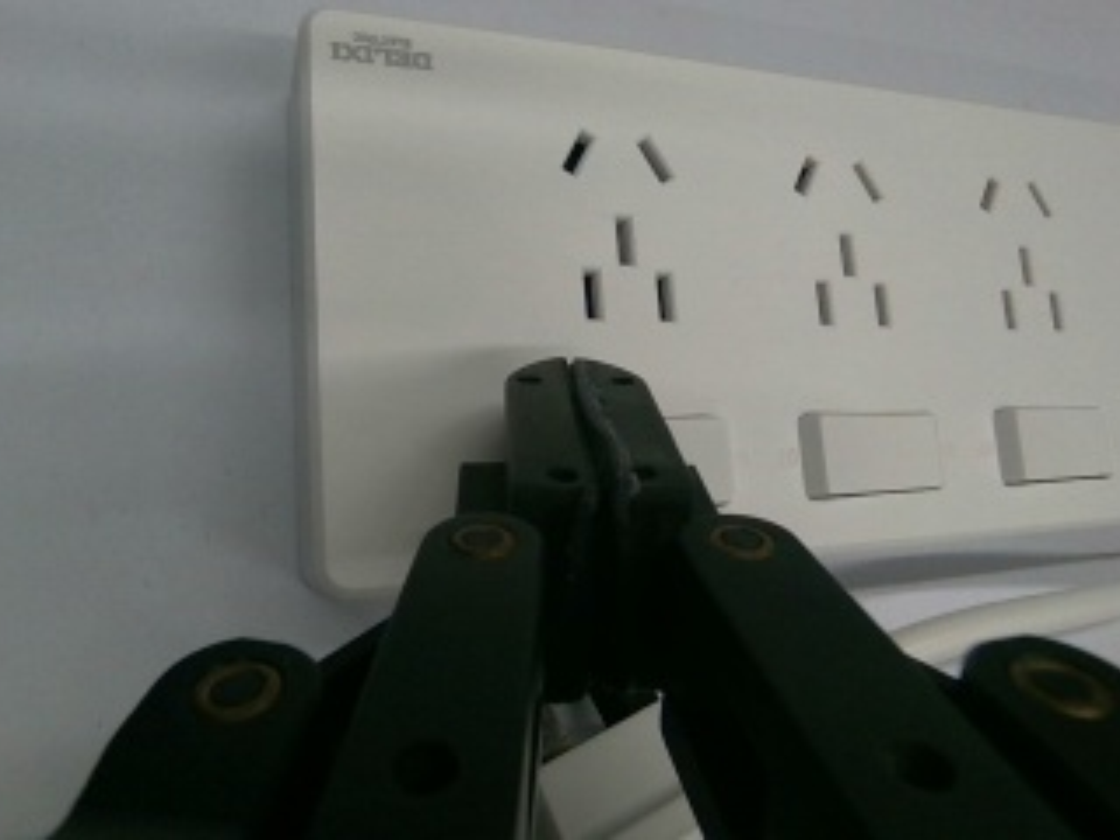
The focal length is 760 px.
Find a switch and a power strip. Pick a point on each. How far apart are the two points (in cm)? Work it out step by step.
Switch: at (869, 453), depth: about 13.0 cm
Power strip: at (922, 288), depth: about 14.0 cm
Offset across the image: about 3.3 cm
Depth offset = 14.0 - 13.0 = 1.0 cm
Straight-line distance = sqrt(offset across the image^2 + depth offset^2) = sqrt(3.3^2 + 1.0^2) = 3.4 cm
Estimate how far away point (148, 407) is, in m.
0.120
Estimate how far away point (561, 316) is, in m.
0.117
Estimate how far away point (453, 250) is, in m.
0.113
